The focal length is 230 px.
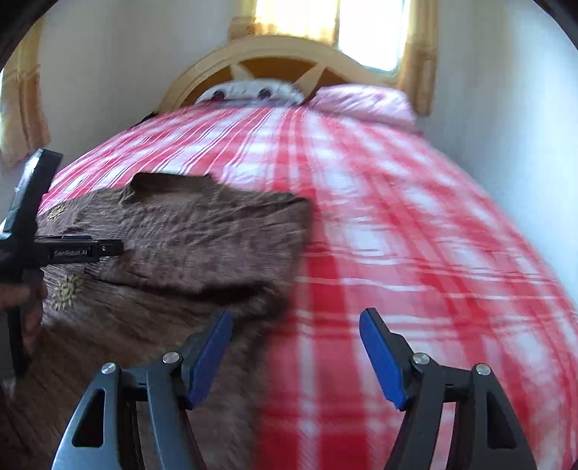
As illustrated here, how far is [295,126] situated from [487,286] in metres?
0.716

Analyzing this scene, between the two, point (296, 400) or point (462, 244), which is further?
point (462, 244)

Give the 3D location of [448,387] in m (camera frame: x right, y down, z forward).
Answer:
(0.055, 0.051, 0.052)

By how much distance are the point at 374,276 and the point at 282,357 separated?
0.118 m

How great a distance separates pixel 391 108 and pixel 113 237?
51.36 inches

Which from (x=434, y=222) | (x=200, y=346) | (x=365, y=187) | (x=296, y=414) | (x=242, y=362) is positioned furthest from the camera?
(x=365, y=187)

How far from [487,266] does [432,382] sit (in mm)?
296

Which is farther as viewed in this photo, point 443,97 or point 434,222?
point 443,97

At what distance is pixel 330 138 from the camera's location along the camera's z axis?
0.636 meters

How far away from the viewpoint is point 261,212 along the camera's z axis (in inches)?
10.21

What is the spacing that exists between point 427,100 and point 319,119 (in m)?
1.064

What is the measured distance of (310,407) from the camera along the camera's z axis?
10.8cm

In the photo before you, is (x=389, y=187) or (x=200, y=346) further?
(x=389, y=187)

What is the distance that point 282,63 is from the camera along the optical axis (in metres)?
1.280

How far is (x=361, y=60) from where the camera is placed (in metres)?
1.200

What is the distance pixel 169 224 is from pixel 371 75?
1.641 m

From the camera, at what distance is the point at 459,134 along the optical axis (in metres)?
1.446

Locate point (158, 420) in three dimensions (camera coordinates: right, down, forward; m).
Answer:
(-0.035, 0.047, 0.038)

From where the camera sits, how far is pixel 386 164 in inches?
19.69

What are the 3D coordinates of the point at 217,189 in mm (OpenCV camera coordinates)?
(-96, -62, 299)

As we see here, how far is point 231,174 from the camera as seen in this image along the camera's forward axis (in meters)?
0.382

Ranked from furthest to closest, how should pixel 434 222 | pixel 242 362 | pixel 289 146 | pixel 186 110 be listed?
pixel 186 110 → pixel 289 146 → pixel 434 222 → pixel 242 362

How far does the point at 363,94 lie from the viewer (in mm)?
1081
